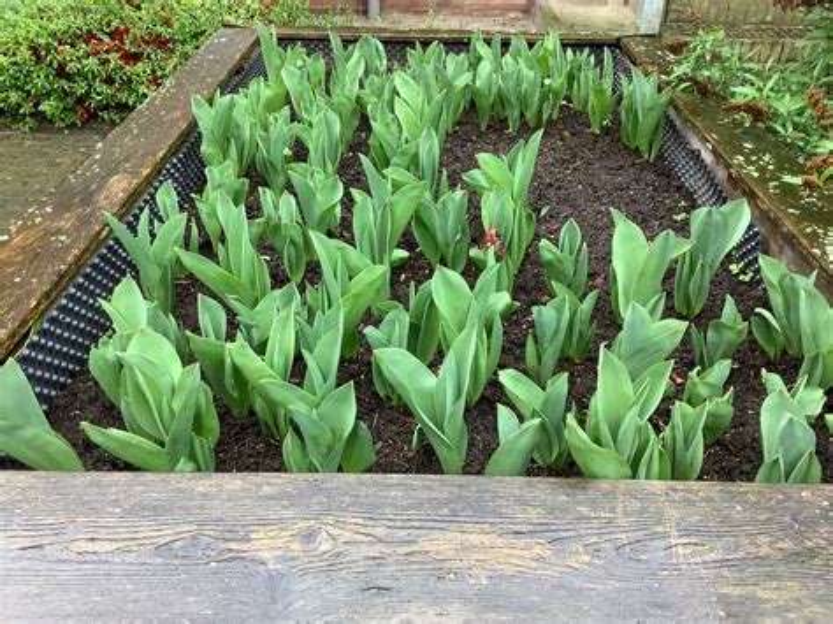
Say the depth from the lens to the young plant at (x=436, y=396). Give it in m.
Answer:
About 1.81 m
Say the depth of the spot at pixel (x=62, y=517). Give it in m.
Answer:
About 1.68 m
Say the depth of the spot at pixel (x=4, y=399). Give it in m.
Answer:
About 1.78 m
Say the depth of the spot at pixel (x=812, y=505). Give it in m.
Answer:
About 1.70 m
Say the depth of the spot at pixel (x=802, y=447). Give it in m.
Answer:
About 1.76 m
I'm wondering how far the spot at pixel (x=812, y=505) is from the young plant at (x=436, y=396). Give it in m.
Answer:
About 0.47 m
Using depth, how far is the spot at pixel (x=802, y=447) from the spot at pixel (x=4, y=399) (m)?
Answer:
About 0.99 m
